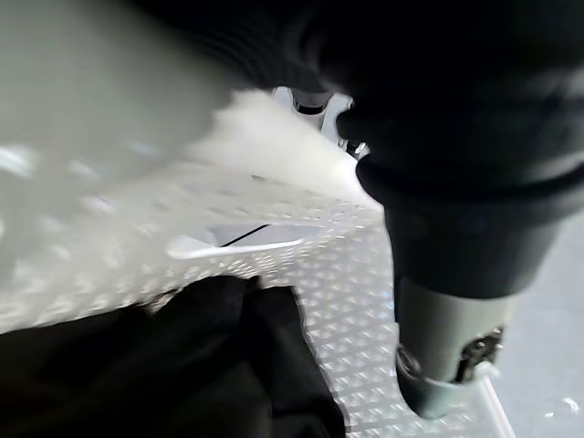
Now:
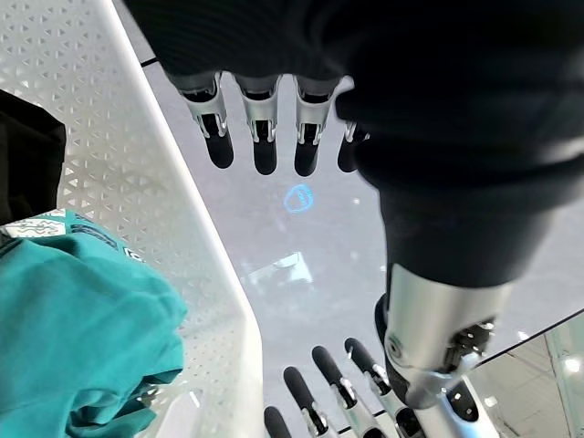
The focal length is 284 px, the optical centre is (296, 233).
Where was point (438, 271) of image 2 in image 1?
on the gripper
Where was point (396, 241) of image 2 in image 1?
on the gripper
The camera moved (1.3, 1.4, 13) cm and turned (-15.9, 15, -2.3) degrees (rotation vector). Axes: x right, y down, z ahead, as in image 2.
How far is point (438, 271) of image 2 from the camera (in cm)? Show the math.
Match in image 1: it moves with the camera, so can't triangulate
Estimated depth ≈ 6.4 cm
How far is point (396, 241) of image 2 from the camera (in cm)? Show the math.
Match in image 1: it moves with the camera, so can't triangulate
Estimated depth ≈ 6.7 cm
